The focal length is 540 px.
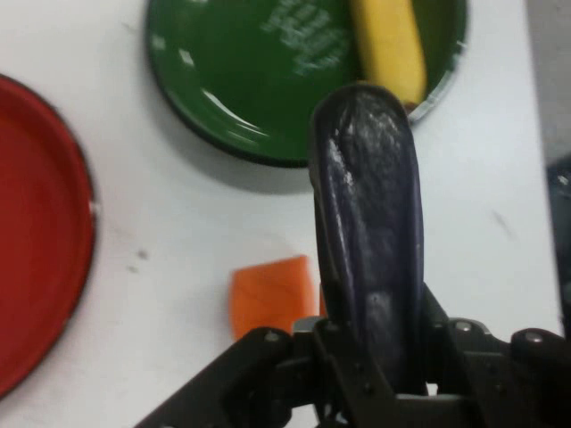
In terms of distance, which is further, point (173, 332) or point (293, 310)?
point (173, 332)

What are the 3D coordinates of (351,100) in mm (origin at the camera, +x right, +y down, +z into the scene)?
(20, -34, 161)

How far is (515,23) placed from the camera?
405 mm

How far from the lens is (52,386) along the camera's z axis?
357 millimetres

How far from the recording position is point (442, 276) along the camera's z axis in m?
0.364

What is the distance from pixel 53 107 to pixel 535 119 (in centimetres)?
35.0

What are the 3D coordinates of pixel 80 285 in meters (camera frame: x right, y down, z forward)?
(-0.131, 0.046, 0.347)

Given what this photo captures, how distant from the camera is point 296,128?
0.384 metres

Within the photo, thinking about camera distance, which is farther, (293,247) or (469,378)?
(293,247)

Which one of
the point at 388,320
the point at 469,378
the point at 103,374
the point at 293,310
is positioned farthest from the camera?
the point at 103,374

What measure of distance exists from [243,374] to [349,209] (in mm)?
59

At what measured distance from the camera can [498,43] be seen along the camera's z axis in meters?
0.402

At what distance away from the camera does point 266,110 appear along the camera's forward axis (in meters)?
0.388

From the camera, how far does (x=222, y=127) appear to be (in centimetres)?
37.7

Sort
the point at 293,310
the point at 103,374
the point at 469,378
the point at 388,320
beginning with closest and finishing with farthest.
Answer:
the point at 469,378
the point at 388,320
the point at 293,310
the point at 103,374

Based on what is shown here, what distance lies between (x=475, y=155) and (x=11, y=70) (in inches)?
13.72

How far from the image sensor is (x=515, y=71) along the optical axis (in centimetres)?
39.6

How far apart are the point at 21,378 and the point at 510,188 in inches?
13.49

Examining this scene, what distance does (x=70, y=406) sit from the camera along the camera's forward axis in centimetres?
35.3

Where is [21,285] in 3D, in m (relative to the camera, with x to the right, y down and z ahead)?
(-0.177, 0.049, 0.366)

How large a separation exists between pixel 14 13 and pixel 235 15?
0.570 ft

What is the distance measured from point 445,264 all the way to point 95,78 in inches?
11.30

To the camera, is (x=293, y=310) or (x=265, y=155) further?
(x=265, y=155)
